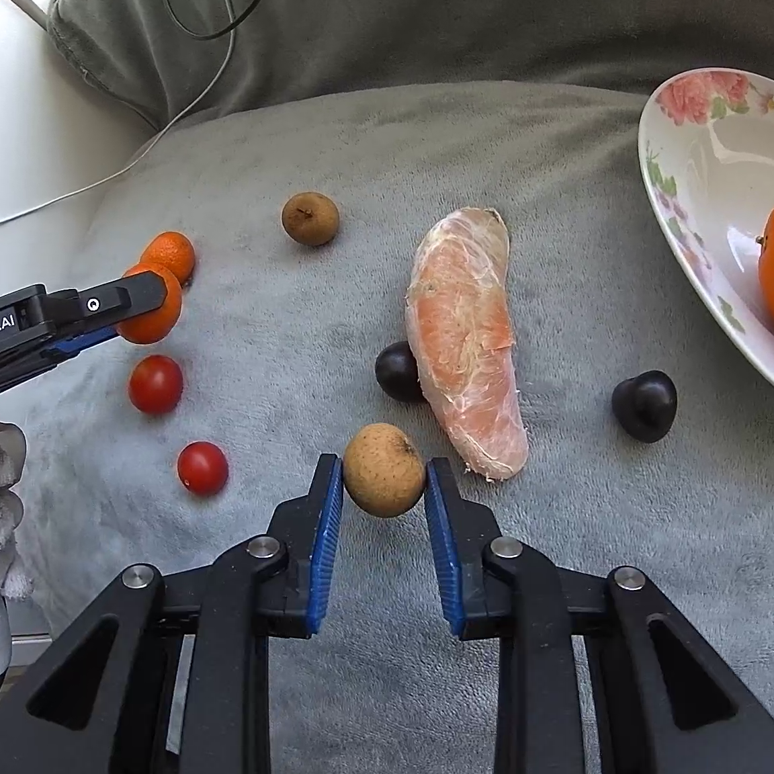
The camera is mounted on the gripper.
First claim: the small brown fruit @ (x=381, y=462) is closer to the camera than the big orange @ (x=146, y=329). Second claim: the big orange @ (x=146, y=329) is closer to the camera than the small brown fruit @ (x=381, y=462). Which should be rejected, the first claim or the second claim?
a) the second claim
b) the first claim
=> a
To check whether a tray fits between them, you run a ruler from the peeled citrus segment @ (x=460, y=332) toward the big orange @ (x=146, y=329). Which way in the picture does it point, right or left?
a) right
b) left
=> b
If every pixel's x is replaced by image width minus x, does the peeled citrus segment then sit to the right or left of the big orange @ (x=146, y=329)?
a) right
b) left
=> b
